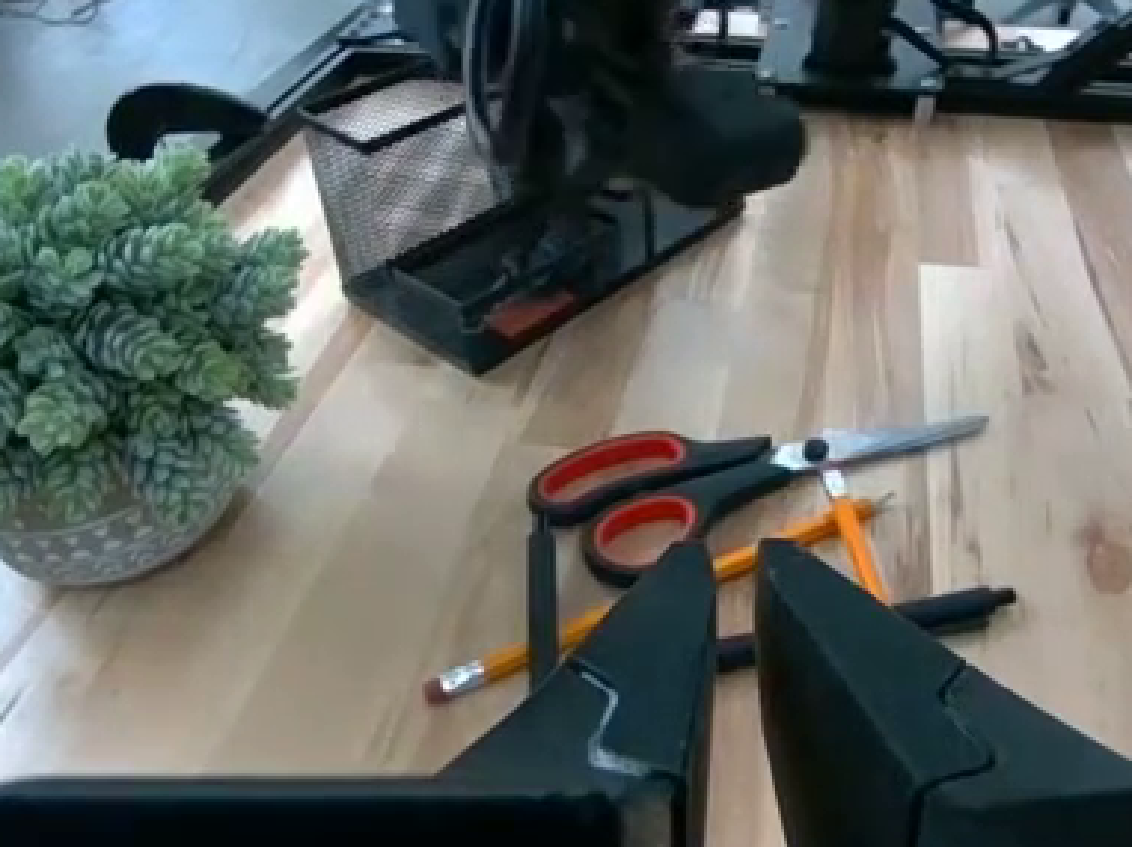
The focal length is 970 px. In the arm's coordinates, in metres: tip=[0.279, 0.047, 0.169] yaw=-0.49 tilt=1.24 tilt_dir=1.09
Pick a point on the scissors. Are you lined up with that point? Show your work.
Scissors: pixel (646, 479)
Spot straight below the gripper: below the image
Error right in the image: about -0.022 m
Error up in the image: about 0.208 m
Image right, in the arm's axes = (cos(yaw), sin(yaw)) = (cos(-0.49), sin(-0.49)) = (0.882, -0.471)
Image up, in the arm's axes = (-sin(yaw), cos(yaw)) = (0.471, 0.882)
Move = error right * image right + error up * image up = -0.022 * (0.882, -0.471) + 0.208 * (0.471, 0.882) = (0.079, 0.194) m
Goal = tip + move = (0.279, 0.047) + (0.079, 0.194) = (0.358, 0.241) m
Distance to move = sqrt(0.079^2 + 0.194^2) = 0.209 m
Lined up (within 0.02 m)? 0.209 >= 0.02, so no
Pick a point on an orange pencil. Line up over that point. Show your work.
Orange pencil: pixel (500, 664)
Spot straight below the gripper: below the image
Error right in the image: about -0.068 m
Error up in the image: about 0.123 m
Image right, in the arm's axes = (cos(yaw), sin(yaw)) = (cos(-0.49), sin(-0.49)) = (0.882, -0.471)
Image up, in the arm's axes = (-sin(yaw), cos(yaw)) = (0.471, 0.882)
Move = error right * image right + error up * image up = -0.068 * (0.882, -0.471) + 0.123 * (0.471, 0.882) = (-0.002, 0.141) m
Goal = tip + move = (0.279, 0.047) + (-0.002, 0.141) = (0.277, 0.188) m
Distance to move = sqrt((-0.002)^2 + 0.141^2) = 0.141 m
Lined up before the move (within 0.02 m)? 0.141 >= 0.02, so no
